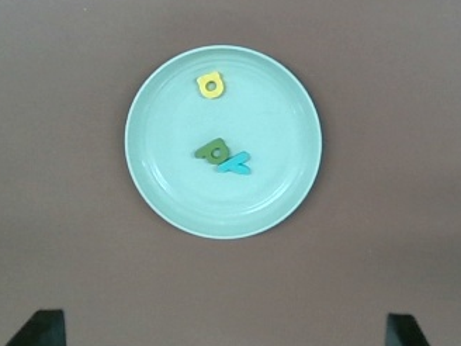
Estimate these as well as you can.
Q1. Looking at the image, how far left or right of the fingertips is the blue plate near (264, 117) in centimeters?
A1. right: 1.3 centimeters

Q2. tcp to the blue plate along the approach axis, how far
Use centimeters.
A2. 40.5 centimeters

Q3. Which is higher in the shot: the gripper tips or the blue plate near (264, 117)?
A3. the blue plate near (264, 117)

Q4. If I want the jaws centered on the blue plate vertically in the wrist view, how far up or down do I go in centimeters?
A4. up: 2.3 centimeters

